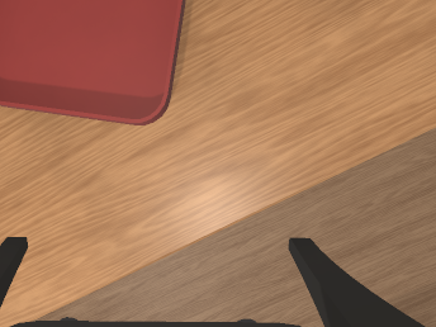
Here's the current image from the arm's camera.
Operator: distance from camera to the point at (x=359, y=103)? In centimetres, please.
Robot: Approximately 31.8 centimetres
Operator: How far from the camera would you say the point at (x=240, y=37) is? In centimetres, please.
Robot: Approximately 31.8 centimetres
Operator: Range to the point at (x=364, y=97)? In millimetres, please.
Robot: Approximately 318 millimetres
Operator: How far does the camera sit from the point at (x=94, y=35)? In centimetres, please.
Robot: Approximately 31.4 centimetres
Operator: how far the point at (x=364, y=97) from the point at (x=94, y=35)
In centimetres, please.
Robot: Approximately 21.3 centimetres
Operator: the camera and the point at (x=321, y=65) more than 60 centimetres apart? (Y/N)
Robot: N
